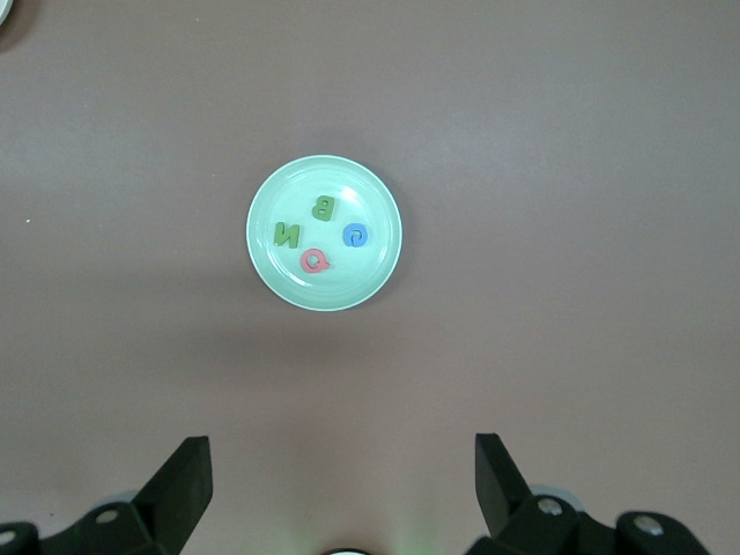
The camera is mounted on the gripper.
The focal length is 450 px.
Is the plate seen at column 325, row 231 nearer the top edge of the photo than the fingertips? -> Yes.
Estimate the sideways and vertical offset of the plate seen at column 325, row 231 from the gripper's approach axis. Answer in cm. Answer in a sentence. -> The in-plane displacement from the gripper axis to the plate seen at column 325, row 231 amounts to 4.7 cm left and 7.2 cm up.
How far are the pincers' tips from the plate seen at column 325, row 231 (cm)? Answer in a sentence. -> Measured from the fingertips, the plate seen at column 325, row 231 is 44.7 cm away.
